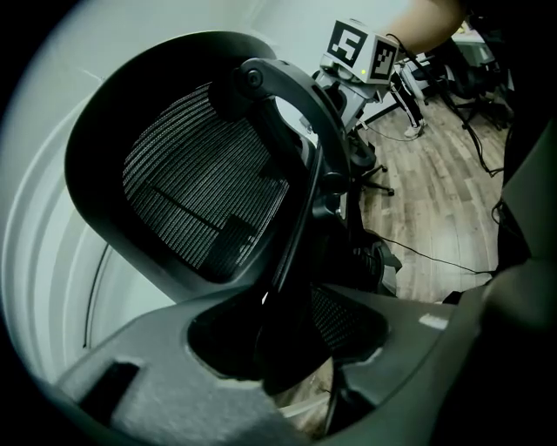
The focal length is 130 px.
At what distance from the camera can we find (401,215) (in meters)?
0.823

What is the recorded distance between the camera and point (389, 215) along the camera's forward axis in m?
0.916

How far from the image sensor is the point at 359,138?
2.792ft
